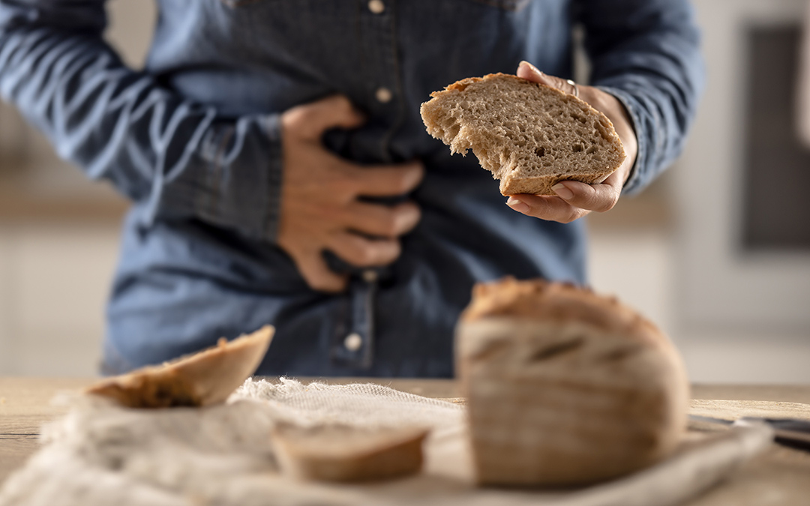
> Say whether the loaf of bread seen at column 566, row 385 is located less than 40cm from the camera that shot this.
no
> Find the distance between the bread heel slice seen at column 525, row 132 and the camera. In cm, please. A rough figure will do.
75
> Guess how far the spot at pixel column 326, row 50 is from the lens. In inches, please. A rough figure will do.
38
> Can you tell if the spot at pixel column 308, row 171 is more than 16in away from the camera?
yes
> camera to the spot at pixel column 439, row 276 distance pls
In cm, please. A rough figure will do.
103
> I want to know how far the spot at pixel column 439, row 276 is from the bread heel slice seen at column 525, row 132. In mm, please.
304
